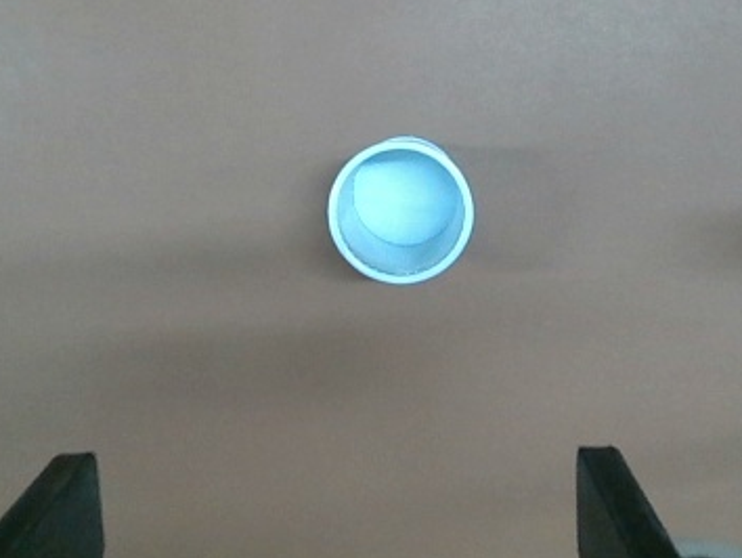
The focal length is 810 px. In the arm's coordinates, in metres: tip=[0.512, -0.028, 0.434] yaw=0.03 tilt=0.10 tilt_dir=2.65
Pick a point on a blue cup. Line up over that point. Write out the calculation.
Blue cup: at (399, 212)
Spot straight below the gripper: (425, 216)
Gap right in the image ≈ -0.019 m
Gap up in the image ≈ 0.003 m
Image right, in the arm's axes = (cos(yaw), sin(yaw)) = (cos(0.03), sin(0.03)) = (1.000, 0.030)
Image up, in the arm's axes = (-sin(yaw), cos(yaw)) = (-0.030, 1.000)
Move = gap right × image right + gap up × image up = -0.019 × (1.000, 0.030) + 0.003 × (-0.030, 1.000) = (-0.019, 0.002) m
Goal = tip + move = (0.512, -0.028) + (-0.019, 0.002) = (0.493, -0.026) m
Length of the move = √((-0.019)² + 0.002²) = 0.019 m
Lined up before the move (within 0.02 m)? 0.019 < 0.02, so yes
